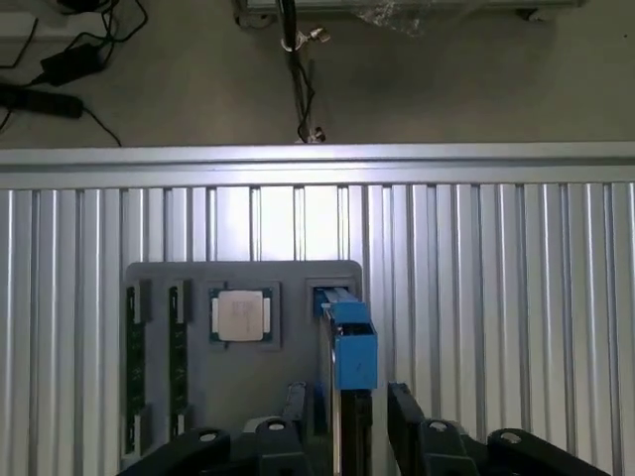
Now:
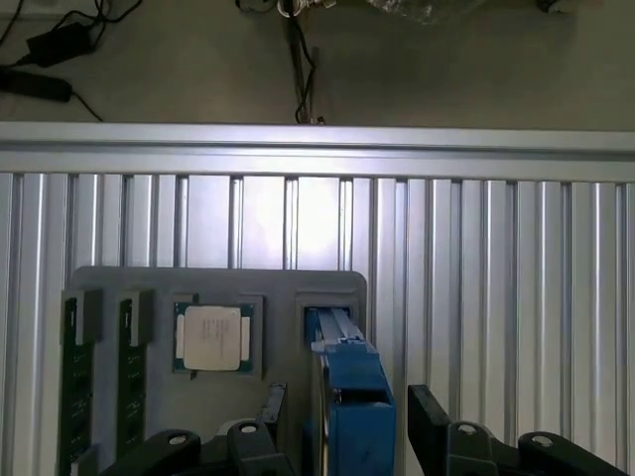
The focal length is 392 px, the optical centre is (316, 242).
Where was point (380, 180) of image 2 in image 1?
[371, 187]
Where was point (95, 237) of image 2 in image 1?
[142, 239]
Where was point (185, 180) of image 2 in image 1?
[212, 191]
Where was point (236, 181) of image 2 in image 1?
[254, 191]
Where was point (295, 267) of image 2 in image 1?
[303, 258]
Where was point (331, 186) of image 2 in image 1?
[332, 193]
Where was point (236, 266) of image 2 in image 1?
[256, 259]
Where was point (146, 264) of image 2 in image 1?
[184, 259]
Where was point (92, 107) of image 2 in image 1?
[103, 122]
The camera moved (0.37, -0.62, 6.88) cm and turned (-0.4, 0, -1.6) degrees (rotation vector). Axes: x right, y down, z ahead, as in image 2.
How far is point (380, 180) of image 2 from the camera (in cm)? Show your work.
In image 1: (371, 187)
Lens distortion: small
Corrected for the turn = (371, 187) rotated by (0.4, 0, 1.6) degrees = (373, 186)
Parallax in x = 373 - 380 = -7 px, too small to triangulate
Estimated depth ≈ 28.1 cm
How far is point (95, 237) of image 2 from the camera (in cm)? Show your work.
In image 1: (142, 239)
Lens distortion: small
Corrected for the turn = (142, 239) rotated by (0.4, 0, 1.6) degrees = (142, 231)
Parallax in x = 142 - 95 = 47 px
Pixels from centre = 142 - 316 = -174 px
Depth = (focal length × move right - pixels from centre × move ahead) / parallax = (392 × 0.37 - (-174) × 6.88) / 47 = (145.04 - (-1197.12)) / 47 = 1342.16 / 47 = 28.6 cm
